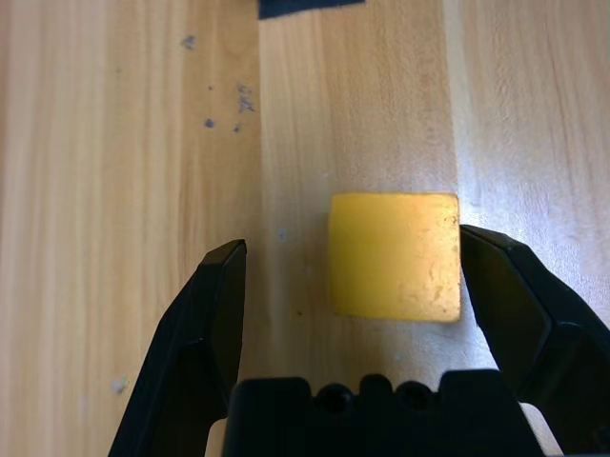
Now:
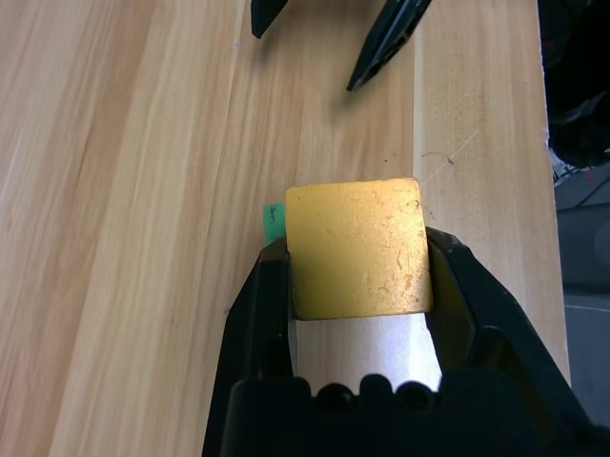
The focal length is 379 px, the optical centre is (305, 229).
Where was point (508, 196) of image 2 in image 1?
out of view
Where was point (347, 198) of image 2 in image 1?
moved
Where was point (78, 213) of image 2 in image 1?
out of view
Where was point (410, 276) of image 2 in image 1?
moved
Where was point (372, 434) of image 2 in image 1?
on the gripper
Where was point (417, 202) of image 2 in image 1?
moved
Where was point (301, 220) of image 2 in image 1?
moved
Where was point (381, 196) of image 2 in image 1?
moved
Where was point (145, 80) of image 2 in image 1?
out of view
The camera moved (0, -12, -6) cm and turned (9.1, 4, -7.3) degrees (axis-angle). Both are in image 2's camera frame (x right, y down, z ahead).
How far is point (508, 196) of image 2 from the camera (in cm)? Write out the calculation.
Match in image 1: out of view, so can't triangulate
Depth ≈ 24.5 cm
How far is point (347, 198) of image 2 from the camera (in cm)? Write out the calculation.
Match in image 1: it moved, so can't triangulate
Depth ≈ 11.3 cm
